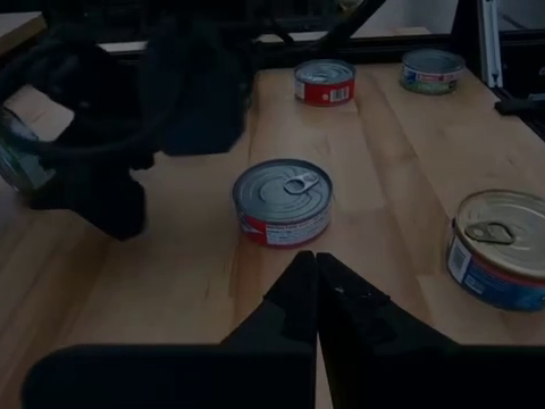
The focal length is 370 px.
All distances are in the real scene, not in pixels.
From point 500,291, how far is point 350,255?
10.8cm

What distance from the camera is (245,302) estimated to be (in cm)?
26.9

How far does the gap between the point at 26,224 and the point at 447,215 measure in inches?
15.30

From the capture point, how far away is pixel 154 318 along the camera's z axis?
10.39 inches

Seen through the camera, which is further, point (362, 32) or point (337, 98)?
point (362, 32)

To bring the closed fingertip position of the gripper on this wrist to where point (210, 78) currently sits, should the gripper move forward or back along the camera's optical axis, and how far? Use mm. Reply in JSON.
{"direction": "forward", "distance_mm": 92}

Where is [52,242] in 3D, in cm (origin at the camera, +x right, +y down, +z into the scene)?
(-19.4, 3.4, 32.9)

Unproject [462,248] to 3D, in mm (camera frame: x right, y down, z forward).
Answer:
(132, 30, 250)

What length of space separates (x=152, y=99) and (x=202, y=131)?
0.031m

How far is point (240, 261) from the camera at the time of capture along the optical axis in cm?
29.9

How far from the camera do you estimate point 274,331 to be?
6.1 cm

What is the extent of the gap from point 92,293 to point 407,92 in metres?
0.458

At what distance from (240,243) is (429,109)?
0.320 meters

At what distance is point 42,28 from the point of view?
1.172 feet

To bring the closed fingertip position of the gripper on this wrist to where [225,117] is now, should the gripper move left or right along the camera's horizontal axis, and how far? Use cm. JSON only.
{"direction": "left", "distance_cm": 4.0}

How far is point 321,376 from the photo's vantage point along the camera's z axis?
225 mm

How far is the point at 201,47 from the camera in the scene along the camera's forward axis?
194 millimetres

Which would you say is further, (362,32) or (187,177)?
(362,32)

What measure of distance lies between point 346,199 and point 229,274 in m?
0.133

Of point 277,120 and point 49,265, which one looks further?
point 277,120

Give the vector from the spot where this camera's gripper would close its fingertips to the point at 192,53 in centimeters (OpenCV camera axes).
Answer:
(-5.6, -9.9, 8.6)

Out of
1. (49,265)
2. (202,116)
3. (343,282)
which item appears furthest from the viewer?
(49,265)

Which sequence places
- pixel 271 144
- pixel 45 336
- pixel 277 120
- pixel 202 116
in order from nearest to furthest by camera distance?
pixel 202 116
pixel 45 336
pixel 271 144
pixel 277 120

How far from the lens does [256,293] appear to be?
0.899 ft

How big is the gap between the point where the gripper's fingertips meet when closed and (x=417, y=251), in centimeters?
21.3

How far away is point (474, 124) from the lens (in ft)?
1.433

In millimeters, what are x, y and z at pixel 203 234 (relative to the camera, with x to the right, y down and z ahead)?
(-60, 26, 326)
